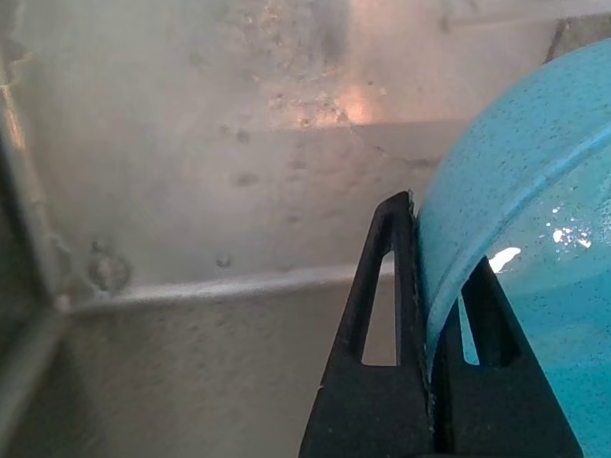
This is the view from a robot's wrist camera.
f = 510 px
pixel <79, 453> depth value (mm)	279
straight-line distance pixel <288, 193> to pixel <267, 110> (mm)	61
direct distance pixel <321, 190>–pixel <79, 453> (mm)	220
